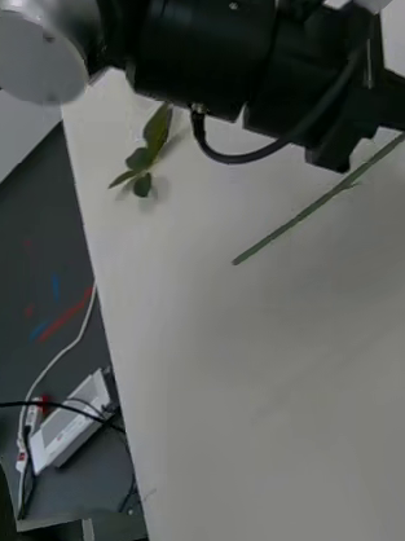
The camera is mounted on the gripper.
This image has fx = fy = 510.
The point at <65, 485> — depth? (in metres)

1.58

Is the point at <114, 520> more remote from the camera than the point at <27, 294>?

No.

Which object, the point at <98, 176> or the point at <212, 397>, has more distance to the camera?

point at <98, 176>

what depth is the point at <42, 246> at
(in metres)

2.28

How far are the point at <66, 444> and the point at <114, 520> from each other? (in metres)

0.92

